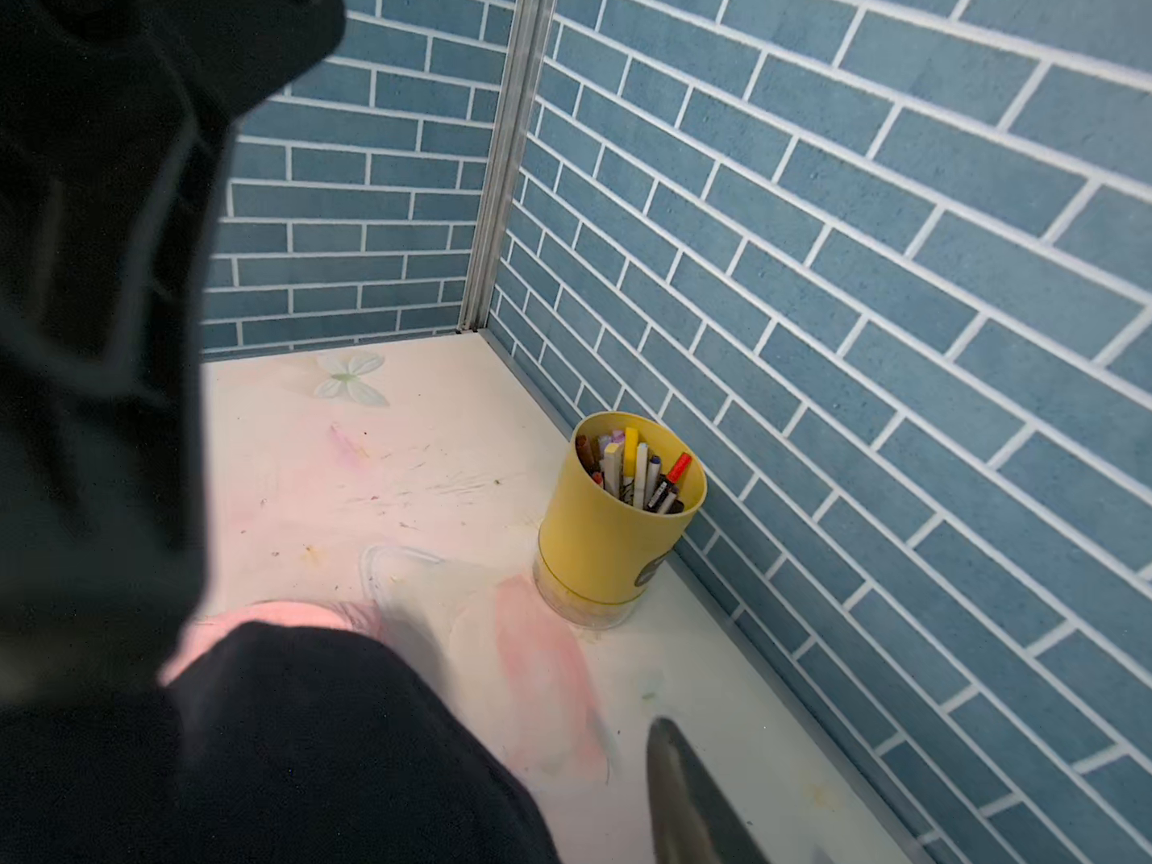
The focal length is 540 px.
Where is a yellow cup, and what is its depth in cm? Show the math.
Position in the image: (603, 544)
Endpoints: (554, 608), (663, 426)
Size in pixels = √((663 - 554)² + (608 - 426)²) = 212 px
Actual size ≈ 18.1 cm
Distance from the camera = focal length × actual size / size in pixels = 540 × 18.1 / 212 = 46.1 cm
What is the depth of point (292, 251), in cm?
67.8
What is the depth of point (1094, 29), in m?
0.305
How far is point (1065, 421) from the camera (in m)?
0.341
